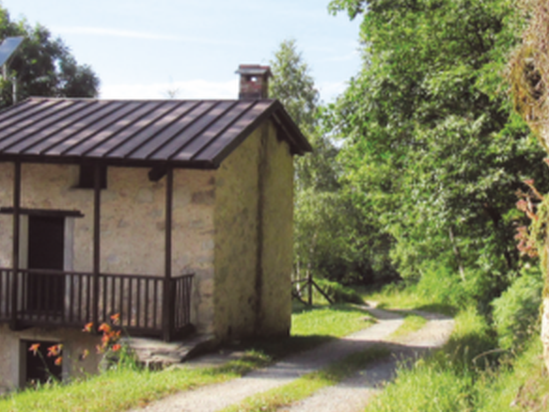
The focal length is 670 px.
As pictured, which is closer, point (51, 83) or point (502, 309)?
point (502, 309)

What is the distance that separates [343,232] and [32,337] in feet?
60.3

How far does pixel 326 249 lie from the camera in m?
29.6

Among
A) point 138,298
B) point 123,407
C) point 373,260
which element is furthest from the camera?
point 373,260

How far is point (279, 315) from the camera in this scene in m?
15.1

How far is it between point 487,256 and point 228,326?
4.92 metres

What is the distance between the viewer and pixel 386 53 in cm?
1332

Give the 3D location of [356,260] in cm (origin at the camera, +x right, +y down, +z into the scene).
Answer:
(419, 276, 3346)

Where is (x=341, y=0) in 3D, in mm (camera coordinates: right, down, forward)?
(1615, -4898, 15783)

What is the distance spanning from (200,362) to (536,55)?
7.79m

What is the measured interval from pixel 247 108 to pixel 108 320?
15.6 ft

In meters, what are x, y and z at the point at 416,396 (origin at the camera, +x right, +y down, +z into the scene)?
(1.34, 1.79, 6.16)

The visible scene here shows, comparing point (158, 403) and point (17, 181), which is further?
point (17, 181)

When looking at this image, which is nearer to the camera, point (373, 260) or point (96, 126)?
point (96, 126)

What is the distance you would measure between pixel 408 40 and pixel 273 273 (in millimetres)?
5818

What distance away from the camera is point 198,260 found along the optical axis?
462 inches

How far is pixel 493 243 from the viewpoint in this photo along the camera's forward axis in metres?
11.3

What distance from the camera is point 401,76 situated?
13189 mm

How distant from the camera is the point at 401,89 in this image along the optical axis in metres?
13.2

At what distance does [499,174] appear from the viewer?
404 inches

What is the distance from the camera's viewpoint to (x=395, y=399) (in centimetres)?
635

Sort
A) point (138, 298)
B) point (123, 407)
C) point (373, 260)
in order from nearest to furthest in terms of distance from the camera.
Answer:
point (123, 407) → point (138, 298) → point (373, 260)

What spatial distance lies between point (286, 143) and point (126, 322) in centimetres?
593
